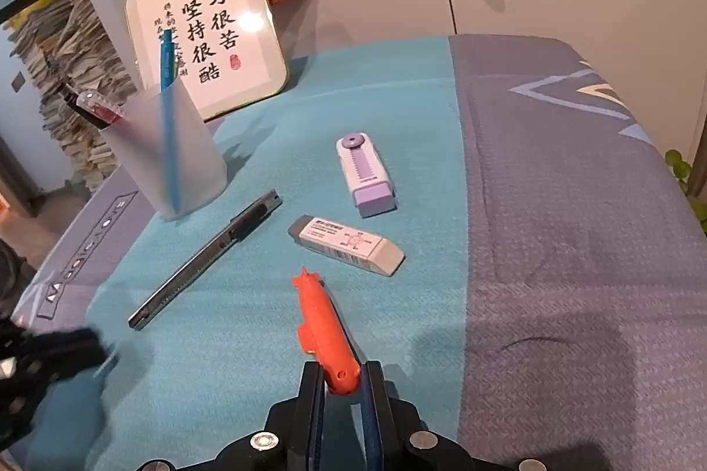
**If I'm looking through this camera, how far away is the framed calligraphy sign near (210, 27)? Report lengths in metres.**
Roughly 0.335 m from the viewpoint.

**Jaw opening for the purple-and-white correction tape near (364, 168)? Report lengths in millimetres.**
Around 24 mm, I'd say.

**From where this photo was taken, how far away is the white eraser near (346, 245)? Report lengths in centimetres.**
It's 17.5 cm away.

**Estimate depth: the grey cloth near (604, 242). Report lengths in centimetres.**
It's roughly 14.2 cm from the lens.

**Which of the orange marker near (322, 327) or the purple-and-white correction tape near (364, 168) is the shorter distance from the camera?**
That would be the orange marker.

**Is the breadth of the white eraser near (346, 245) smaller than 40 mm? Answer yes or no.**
Yes.

